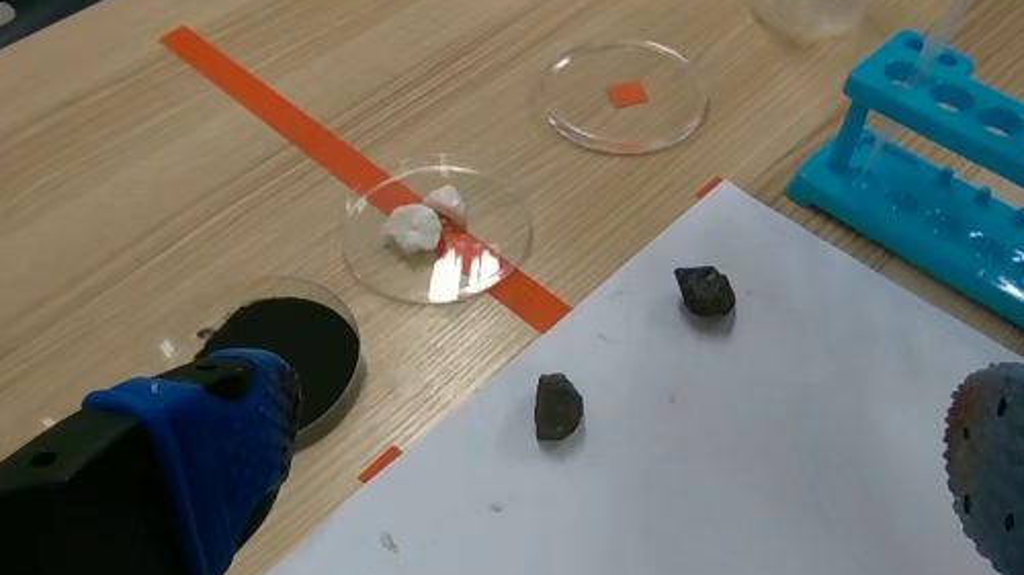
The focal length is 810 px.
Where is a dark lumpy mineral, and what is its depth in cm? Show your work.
Position in the image: (558, 406)
Edge pixels: (559, 373), (559, 440)
Apparent size = 440 - 373 = 67 px
Real size ≈ 2.7 cm
Distance from the camera = focal length · real size / apparent size = 810 · 2.7 / 67 = 32.6 cm
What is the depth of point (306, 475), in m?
0.320
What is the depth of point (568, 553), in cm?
30.0
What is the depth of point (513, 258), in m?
0.381
